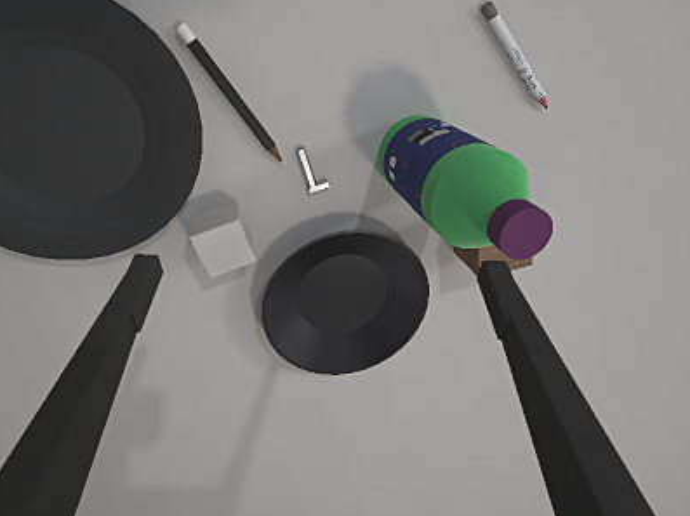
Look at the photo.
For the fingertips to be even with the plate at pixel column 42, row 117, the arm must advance 17.0 cm.
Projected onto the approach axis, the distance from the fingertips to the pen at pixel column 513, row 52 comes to 24.1 cm.
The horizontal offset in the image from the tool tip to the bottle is 8.1 cm right.
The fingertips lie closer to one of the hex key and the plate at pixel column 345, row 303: the hex key.
